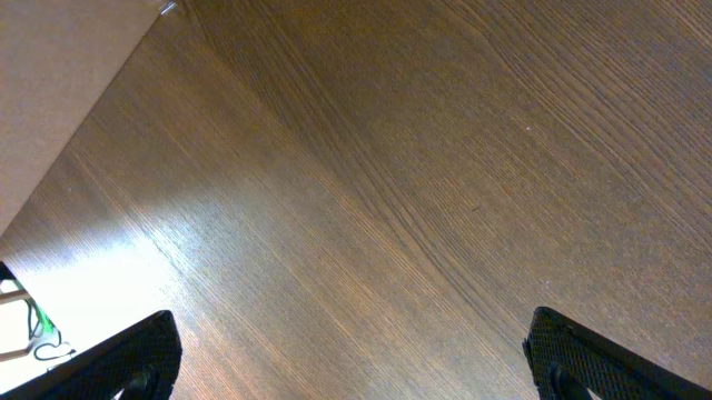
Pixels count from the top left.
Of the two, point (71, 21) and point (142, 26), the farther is point (142, 26).
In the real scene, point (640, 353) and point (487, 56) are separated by 0.282 m, point to point.
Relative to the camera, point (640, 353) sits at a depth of 0.299 m.
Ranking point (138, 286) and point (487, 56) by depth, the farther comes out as point (138, 286).
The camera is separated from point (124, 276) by 0.408 m.
